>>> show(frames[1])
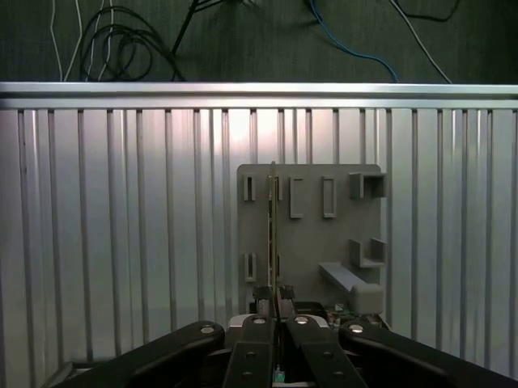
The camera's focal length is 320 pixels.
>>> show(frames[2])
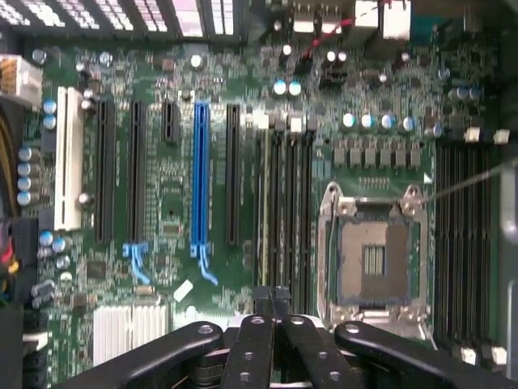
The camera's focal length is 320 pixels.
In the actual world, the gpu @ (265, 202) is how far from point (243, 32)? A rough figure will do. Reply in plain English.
About 4 inches, straight-line.
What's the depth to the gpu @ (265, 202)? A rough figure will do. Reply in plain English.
Close to 8 inches.
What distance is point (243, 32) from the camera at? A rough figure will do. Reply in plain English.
The camera is 8 inches from point (243, 32).
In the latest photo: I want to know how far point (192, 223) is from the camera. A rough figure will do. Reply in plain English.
8 inches.
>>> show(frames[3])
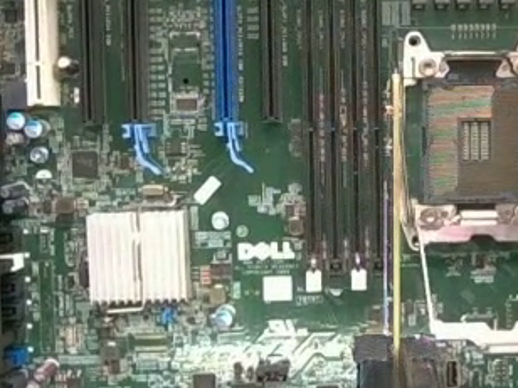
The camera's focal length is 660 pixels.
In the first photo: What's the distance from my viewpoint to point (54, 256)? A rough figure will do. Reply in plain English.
It's roughly 17 inches from the lens.
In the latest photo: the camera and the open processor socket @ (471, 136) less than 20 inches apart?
yes
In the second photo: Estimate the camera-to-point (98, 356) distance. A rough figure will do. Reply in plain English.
Around 8 inches.
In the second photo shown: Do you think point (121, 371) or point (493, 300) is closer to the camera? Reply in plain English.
Point (121, 371), by the look of it.
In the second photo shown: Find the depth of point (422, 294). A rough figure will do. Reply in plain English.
8 inches from the camera.
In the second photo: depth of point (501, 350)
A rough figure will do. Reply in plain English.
I'd say 8 inches.
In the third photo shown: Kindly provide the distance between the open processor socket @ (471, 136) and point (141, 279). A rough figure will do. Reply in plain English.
I get 7 inches.
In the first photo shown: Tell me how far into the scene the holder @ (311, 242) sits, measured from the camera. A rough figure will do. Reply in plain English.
The depth is 18 inches.
